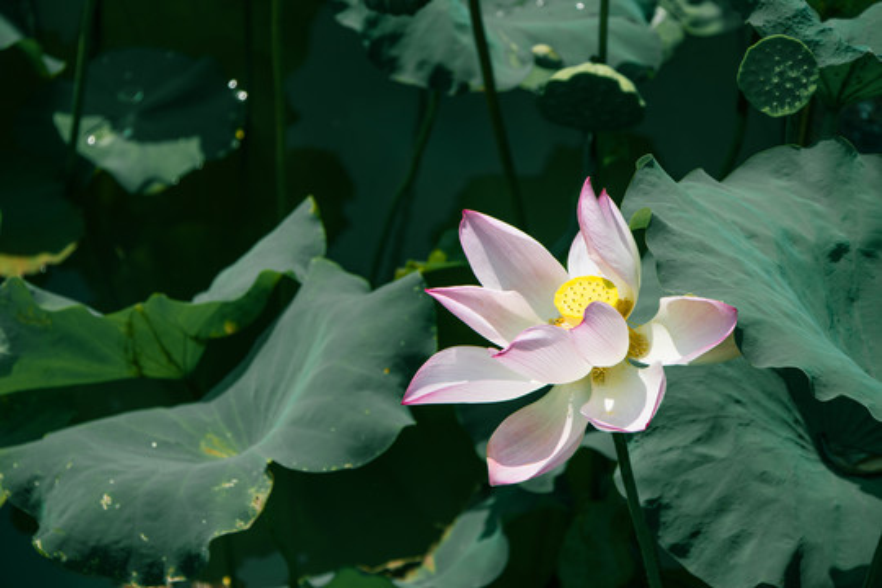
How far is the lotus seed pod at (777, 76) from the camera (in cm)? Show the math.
Opposite edges: (777, 34), (777, 117)
Physical span ≈ 7.1 cm
Span in the image = 117 − 34 = 83 px
Focal length ≈ 2540 px
Distance from the camera = focal length × physical span / span in the image = 2540 × 7.1 / 83 = 217.3 cm
